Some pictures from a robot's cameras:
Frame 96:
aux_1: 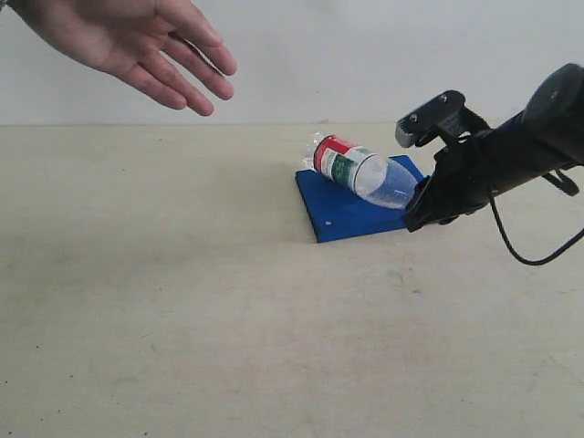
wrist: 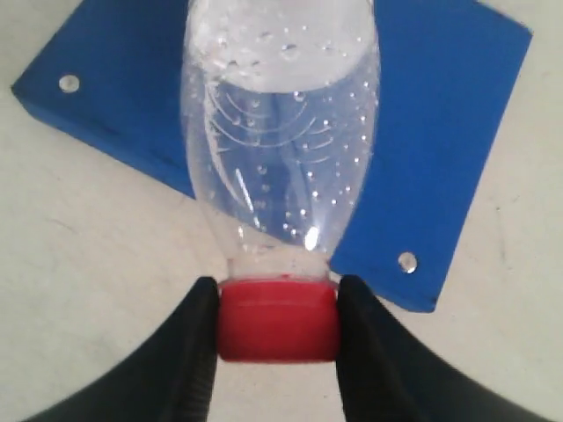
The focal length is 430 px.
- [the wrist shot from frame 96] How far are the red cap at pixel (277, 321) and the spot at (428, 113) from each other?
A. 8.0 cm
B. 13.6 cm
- B
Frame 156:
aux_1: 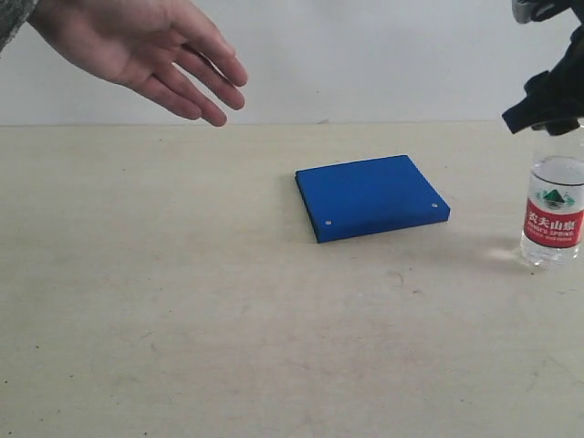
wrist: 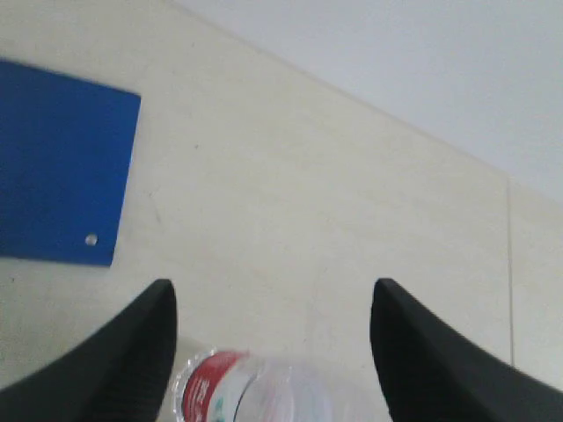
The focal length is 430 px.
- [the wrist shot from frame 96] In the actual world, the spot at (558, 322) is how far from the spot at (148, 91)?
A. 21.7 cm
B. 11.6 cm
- A
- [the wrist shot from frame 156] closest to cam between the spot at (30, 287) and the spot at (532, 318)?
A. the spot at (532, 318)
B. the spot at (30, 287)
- B
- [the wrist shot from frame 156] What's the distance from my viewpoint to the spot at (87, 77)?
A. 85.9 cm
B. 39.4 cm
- B
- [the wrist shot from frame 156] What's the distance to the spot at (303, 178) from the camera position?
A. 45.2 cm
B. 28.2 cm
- A
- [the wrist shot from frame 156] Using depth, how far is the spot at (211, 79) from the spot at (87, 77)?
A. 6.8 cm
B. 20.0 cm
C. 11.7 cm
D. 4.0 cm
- C
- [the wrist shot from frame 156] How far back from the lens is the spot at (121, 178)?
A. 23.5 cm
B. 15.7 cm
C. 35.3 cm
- C
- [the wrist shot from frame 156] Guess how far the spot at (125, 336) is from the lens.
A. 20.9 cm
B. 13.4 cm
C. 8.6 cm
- C
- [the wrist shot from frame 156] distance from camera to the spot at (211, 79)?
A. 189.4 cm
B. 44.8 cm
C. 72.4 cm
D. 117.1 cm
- B
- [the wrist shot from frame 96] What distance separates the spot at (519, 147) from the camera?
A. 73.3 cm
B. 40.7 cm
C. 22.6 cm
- C
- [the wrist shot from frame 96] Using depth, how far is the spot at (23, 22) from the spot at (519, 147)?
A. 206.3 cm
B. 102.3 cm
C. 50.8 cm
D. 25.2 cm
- D
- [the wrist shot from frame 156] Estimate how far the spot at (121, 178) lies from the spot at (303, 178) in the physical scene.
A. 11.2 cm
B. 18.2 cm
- B
